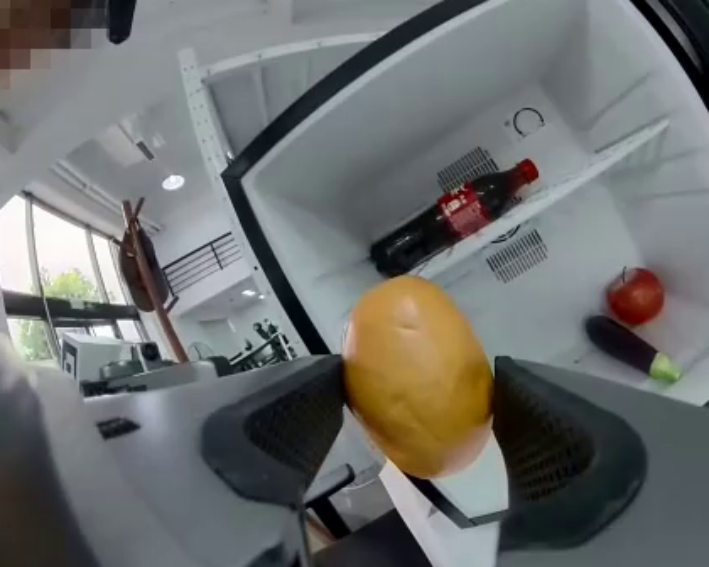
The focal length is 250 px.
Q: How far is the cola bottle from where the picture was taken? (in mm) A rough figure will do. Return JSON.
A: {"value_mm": 270}
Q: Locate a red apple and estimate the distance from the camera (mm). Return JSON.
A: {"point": [635, 297], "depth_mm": 209}
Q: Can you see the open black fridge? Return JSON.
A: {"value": true}
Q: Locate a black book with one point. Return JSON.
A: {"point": null}
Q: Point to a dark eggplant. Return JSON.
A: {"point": [630, 351]}
